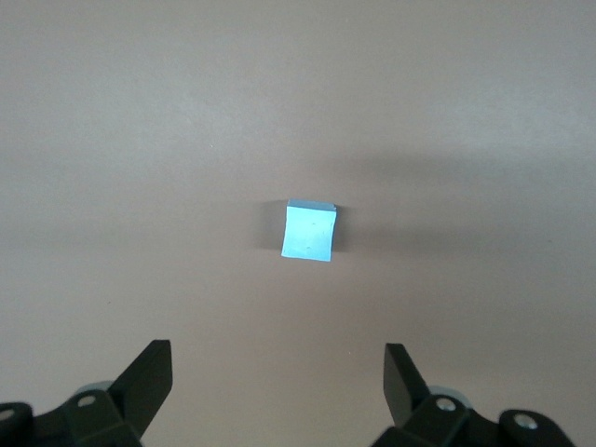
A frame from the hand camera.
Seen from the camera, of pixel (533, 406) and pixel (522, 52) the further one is pixel (533, 406).
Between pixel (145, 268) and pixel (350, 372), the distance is 32.9 centimetres.
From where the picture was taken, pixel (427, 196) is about 47.4 centimetres away.
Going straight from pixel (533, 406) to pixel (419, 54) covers 52.8 centimetres.
